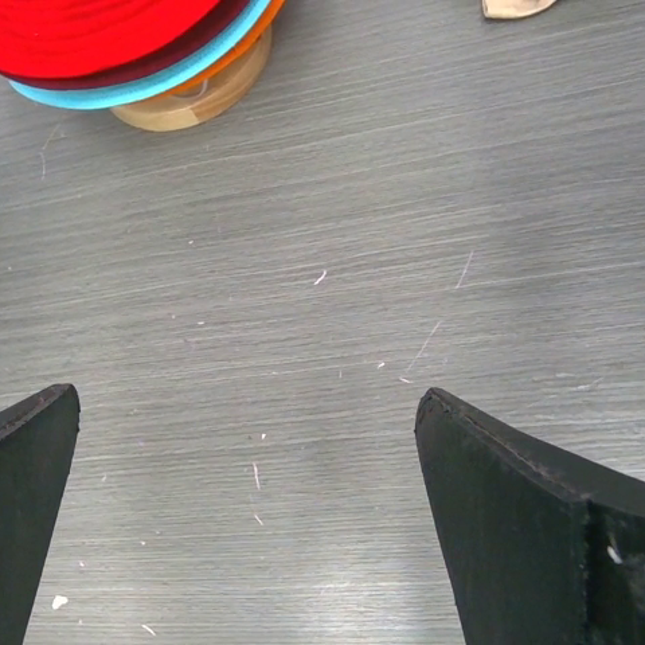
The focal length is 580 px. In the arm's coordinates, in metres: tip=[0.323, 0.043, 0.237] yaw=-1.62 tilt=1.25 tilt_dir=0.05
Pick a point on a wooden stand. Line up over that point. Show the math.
Wooden stand: at (195, 101)
Going straight down, the gripper lands at: (344, 486)
Gap right in the picture ≈ -0.091 m
Gap up in the picture ≈ 0.275 m
Picture right, in the arm's axes = (cos(yaw), sin(yaw)) = (cos(-1.62), sin(-1.62)) = (-0.049, -0.999)
Picture up, in the arm's axes = (-sin(yaw), cos(yaw)) = (0.999, -0.049)
Move = gap right × picture right + gap up × picture up = -0.091 × (-0.049, -0.999) + 0.275 × (0.999, -0.049) = (0.279, 0.077) m
Target = tip + move = (0.323, 0.043) + (0.279, 0.077) = (0.602, 0.120) m
Length of the move = √(0.279² + 0.077²) = 0.289 m
Already lined up (within 0.02 m)? 0.289 ≥ 0.02, so no
